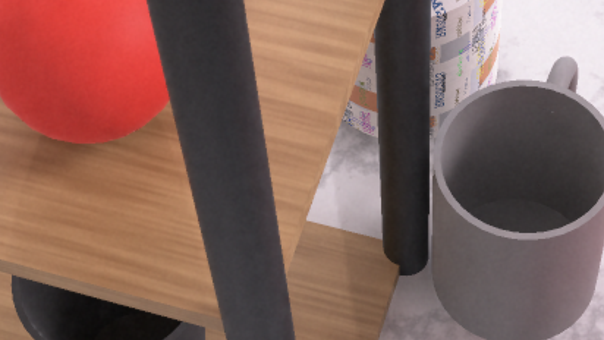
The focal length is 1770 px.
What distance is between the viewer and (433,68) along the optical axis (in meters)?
0.79

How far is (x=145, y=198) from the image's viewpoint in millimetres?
564

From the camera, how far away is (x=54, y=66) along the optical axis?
53.0 centimetres

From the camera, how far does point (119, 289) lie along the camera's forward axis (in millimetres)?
548

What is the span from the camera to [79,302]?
767 mm

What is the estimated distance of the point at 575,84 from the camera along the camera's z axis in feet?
2.58

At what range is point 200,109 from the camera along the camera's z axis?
0.41 metres
